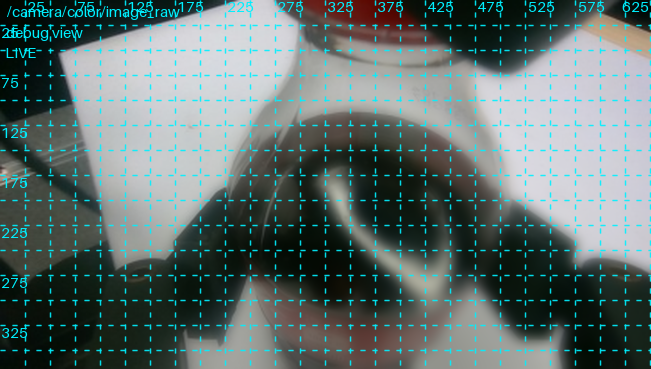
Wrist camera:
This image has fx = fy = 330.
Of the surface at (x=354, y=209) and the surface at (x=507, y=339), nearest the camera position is the surface at (x=354, y=209).
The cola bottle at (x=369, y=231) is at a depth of 65 mm.
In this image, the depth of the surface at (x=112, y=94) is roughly 332 mm.
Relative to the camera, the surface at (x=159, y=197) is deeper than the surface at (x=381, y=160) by 186 mm.
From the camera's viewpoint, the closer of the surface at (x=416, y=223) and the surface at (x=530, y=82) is the surface at (x=416, y=223).
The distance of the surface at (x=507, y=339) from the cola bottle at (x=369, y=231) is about 164 mm.
